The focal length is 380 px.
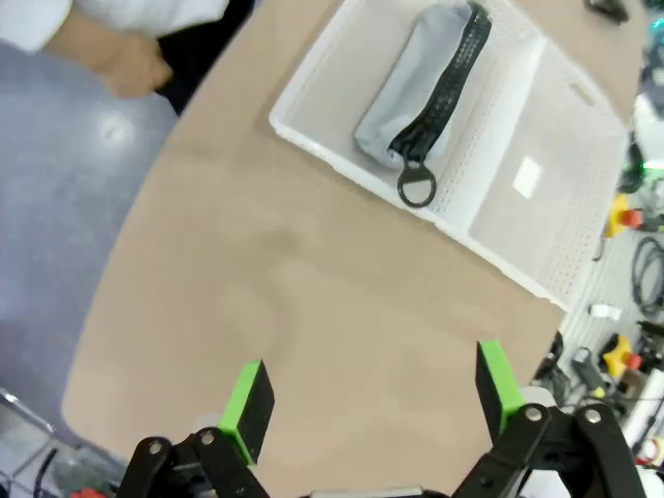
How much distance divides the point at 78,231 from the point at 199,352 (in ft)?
3.500

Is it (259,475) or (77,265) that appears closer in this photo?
(259,475)

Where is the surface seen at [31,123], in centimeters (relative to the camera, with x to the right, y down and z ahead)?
(-109.9, -47.9, 99.1)

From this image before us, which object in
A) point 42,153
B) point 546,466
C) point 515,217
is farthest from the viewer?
point 42,153

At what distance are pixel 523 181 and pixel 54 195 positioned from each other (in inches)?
54.78

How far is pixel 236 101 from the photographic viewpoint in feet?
1.154

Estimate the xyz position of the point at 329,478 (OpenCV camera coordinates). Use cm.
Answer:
(-0.6, 30.3, 44.9)

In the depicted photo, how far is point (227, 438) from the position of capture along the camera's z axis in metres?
0.094

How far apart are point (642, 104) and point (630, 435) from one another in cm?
86.2

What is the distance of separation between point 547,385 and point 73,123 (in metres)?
1.605

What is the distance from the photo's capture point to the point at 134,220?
344 millimetres

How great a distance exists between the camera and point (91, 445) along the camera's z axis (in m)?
1.212

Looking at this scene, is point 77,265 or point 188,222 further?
point 77,265

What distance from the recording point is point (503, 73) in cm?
38.9

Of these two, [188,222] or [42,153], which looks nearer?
[188,222]

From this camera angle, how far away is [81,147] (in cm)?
106.7

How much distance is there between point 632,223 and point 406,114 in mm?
600

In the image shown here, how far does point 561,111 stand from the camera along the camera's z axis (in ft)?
1.505

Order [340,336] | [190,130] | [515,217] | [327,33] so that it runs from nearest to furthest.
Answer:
[327,33]
[190,130]
[340,336]
[515,217]

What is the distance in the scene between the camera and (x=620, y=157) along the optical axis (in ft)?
1.364

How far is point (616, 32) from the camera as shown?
0.480 metres

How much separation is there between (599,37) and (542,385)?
0.706 m

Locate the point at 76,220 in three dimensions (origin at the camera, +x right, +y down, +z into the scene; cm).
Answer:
(-90.4, -12.4, 110.3)
